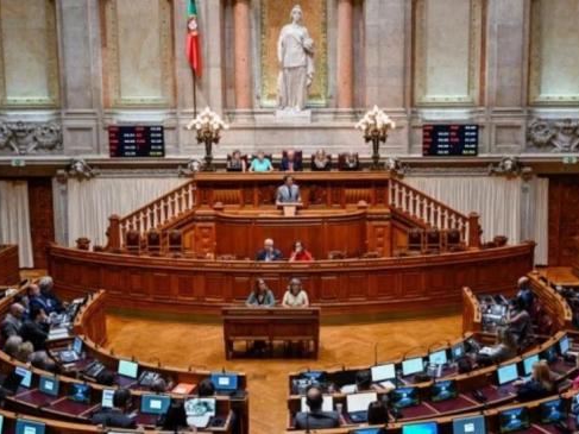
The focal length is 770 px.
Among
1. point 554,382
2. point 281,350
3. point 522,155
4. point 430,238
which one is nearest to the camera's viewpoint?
point 554,382

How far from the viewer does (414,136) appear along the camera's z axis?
18.9 metres

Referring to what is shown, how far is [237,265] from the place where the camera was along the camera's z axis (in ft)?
44.2

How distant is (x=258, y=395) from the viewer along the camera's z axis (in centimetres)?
1017

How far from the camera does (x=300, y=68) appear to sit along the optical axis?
18800mm

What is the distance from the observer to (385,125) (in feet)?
56.3

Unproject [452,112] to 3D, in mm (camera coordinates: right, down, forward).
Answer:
(4037, -2594, 19070)

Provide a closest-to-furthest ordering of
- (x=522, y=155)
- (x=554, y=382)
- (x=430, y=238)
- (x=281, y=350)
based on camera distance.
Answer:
(x=554, y=382), (x=281, y=350), (x=430, y=238), (x=522, y=155)

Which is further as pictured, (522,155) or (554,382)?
(522,155)

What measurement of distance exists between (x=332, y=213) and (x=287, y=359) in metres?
4.63

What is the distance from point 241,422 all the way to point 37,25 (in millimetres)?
14608

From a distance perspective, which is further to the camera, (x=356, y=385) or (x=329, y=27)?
(x=329, y=27)

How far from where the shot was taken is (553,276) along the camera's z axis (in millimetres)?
17821

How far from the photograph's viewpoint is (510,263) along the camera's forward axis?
14.6m

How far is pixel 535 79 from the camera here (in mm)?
18980

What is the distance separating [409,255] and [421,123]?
551cm

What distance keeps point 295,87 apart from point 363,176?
145 inches

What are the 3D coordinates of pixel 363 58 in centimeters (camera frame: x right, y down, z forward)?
(183, -393, 1920)

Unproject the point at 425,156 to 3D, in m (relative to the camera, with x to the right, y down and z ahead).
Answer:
(3.27, -1.46, 18.60)

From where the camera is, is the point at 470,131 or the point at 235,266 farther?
the point at 470,131

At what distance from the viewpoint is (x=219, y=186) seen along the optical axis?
54.8ft

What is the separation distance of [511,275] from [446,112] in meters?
5.82

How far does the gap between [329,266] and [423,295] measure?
1.84m
